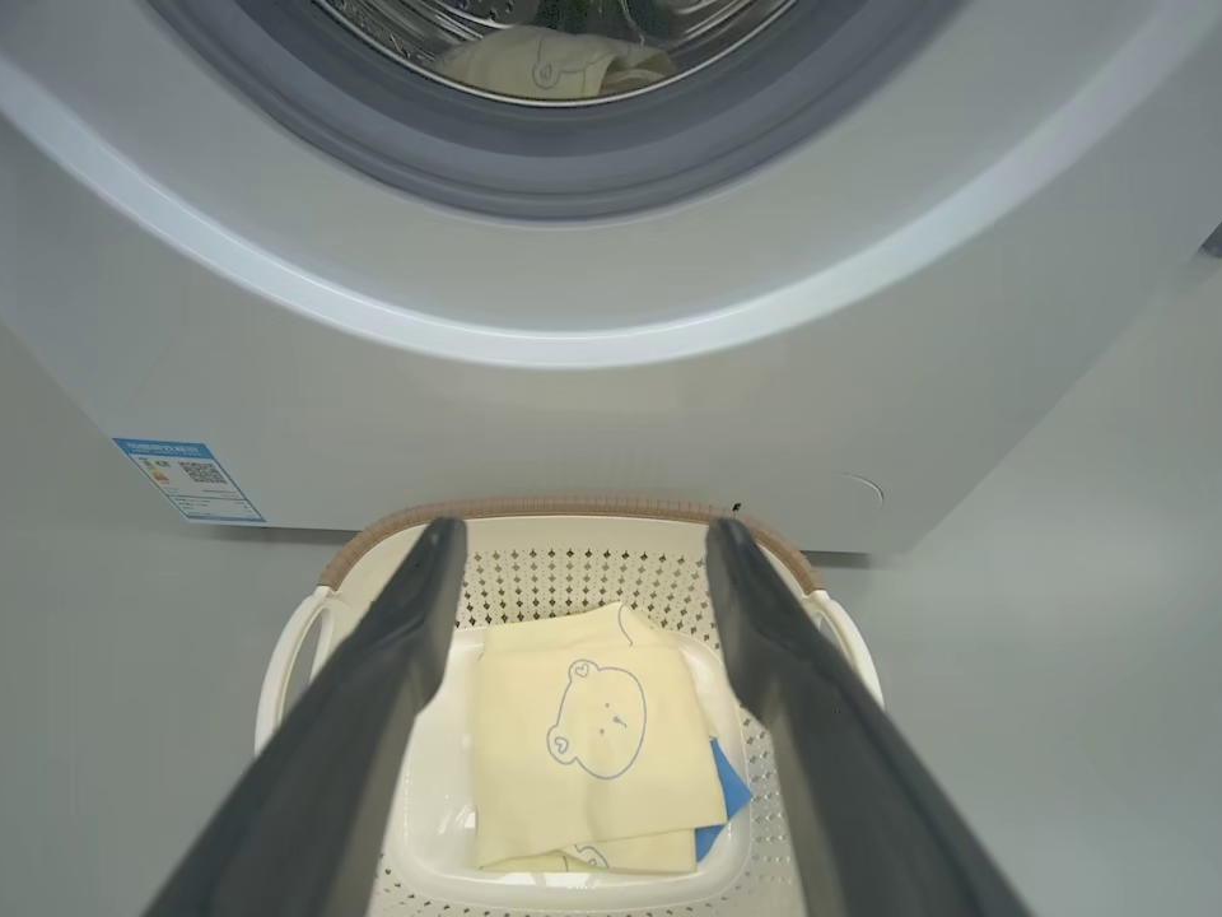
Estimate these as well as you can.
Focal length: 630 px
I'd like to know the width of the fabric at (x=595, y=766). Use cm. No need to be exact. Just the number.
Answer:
16
